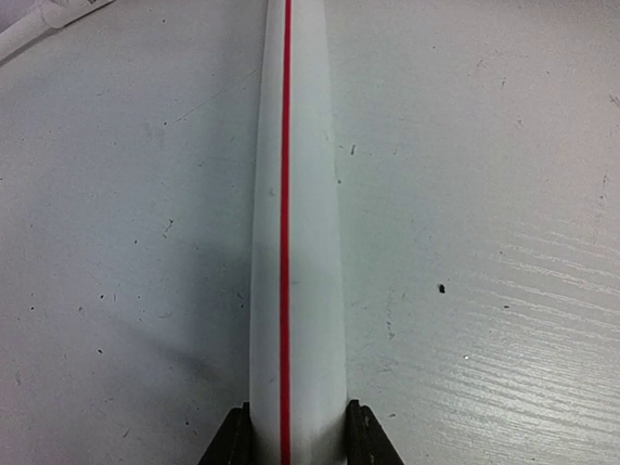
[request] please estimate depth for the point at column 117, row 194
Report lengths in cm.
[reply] 14.4
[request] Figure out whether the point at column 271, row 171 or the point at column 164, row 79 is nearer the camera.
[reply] point at column 271, row 171
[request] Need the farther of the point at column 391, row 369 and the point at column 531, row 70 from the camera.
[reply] point at column 531, row 70
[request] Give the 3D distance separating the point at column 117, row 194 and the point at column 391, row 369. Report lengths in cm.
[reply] 12.8
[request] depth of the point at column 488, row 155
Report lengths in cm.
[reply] 11.3
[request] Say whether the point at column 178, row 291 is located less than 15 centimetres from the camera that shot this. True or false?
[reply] True
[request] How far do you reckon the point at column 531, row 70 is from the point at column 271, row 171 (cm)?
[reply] 11.2
